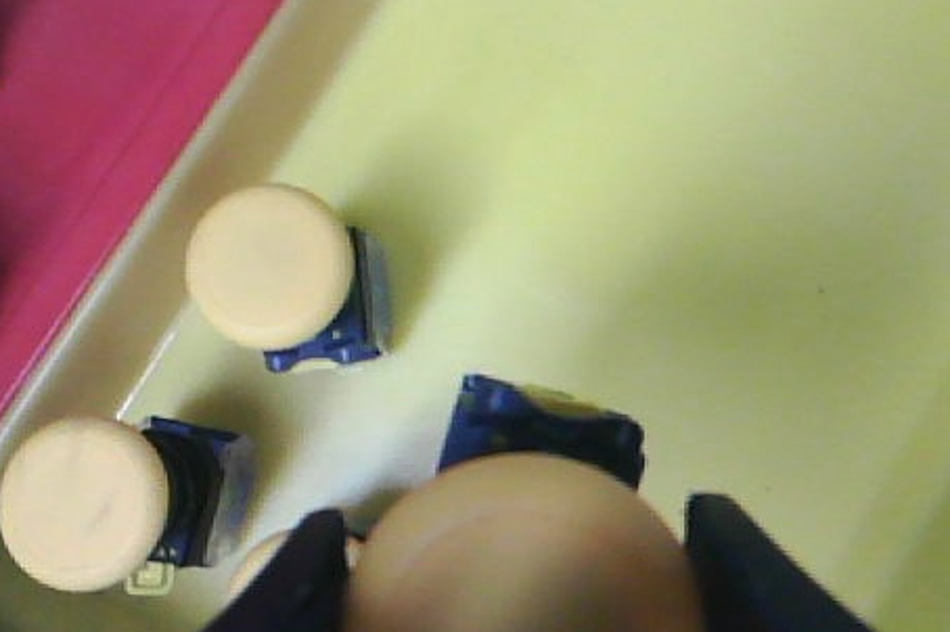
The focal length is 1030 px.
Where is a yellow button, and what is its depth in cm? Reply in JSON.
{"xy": [270, 247], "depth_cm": 23.8}
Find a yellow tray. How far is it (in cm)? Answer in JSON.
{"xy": [762, 139], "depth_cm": 31.1}
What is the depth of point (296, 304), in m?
0.236
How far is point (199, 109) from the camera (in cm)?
29.1
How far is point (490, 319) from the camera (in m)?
0.309
